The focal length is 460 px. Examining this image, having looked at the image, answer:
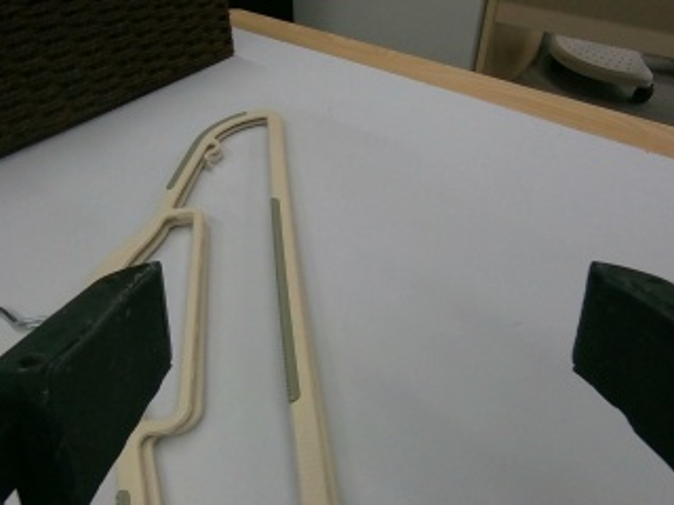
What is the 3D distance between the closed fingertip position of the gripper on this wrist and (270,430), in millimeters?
129

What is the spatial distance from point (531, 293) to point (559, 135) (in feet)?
0.596

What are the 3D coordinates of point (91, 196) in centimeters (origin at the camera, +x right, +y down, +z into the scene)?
(-18.3, -4.2, 33.7)

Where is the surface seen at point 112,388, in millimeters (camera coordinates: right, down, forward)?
(-36, 22, 72)

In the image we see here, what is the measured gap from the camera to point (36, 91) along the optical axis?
371 mm

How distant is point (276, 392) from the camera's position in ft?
0.736

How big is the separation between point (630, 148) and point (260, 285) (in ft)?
1.020

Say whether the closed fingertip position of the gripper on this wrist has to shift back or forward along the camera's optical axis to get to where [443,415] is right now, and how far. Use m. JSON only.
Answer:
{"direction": "forward", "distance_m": 0.101}

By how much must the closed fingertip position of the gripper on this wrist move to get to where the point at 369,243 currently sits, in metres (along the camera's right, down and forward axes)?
(0.014, -0.013, 0.184)

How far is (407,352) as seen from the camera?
0.238 metres

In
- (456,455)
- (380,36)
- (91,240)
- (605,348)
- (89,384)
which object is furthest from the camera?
(380,36)

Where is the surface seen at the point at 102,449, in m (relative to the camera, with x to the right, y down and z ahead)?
(-0.036, 0.030, 0.070)

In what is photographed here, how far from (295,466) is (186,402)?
6.0 cm

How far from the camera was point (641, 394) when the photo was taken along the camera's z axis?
0.271ft

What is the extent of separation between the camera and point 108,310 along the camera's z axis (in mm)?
72

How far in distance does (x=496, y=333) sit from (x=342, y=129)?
227 millimetres

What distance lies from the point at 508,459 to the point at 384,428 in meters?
0.055

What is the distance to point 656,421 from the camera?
0.080m

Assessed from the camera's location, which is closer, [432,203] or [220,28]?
[432,203]

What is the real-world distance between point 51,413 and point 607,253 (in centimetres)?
30.6

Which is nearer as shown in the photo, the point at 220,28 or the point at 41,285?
the point at 41,285

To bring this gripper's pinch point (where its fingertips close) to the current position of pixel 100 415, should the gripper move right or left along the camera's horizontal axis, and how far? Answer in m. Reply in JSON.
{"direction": "left", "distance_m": 0.043}

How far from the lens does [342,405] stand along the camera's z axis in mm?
219

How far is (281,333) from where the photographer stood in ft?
0.817

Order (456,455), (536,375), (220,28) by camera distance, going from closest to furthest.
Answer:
(456,455), (536,375), (220,28)

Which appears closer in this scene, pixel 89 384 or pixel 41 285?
pixel 89 384

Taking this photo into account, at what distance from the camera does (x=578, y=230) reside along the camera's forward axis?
0.300 m
